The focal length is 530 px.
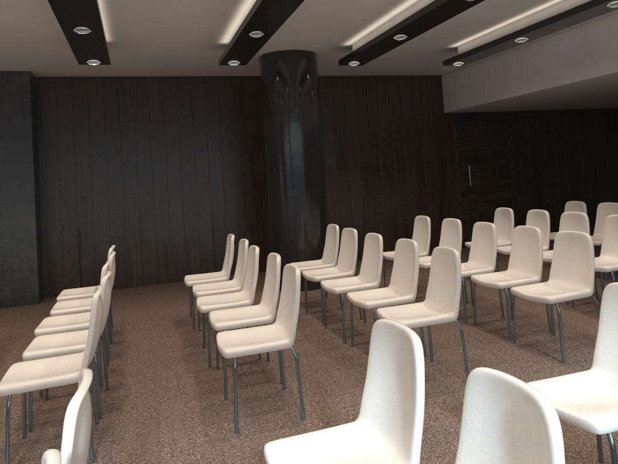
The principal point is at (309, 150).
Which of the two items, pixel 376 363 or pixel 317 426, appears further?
pixel 317 426

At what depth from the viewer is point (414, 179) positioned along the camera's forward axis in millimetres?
9395

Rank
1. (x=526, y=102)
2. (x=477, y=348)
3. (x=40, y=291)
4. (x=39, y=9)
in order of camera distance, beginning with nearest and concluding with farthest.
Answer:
(x=477, y=348), (x=39, y=9), (x=40, y=291), (x=526, y=102)

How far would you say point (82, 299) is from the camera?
495 cm

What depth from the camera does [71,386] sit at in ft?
13.3

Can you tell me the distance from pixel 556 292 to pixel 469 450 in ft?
9.64

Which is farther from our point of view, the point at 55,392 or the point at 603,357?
the point at 55,392

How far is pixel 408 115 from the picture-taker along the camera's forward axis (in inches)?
372

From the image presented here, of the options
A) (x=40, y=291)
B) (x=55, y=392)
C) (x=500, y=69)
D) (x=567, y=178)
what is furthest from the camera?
(x=567, y=178)

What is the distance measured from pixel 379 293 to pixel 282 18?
2566mm

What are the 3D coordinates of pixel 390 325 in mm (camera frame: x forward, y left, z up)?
(2090, -323, -691)

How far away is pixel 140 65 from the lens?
7.33 metres

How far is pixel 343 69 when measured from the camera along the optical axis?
857 centimetres

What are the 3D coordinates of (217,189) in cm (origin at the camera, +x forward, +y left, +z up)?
(832, 144, -62)

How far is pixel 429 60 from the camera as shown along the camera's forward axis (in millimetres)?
8283

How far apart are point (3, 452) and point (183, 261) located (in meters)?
5.01

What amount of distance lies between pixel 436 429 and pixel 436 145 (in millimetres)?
6950

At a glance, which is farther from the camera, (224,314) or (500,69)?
(500,69)

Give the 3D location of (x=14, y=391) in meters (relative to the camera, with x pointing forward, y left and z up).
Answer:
(2.83, 1.57, -1.29)

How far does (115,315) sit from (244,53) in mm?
3410

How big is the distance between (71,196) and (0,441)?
4840mm

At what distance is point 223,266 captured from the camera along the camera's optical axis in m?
5.95

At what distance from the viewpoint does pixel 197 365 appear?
14.2ft
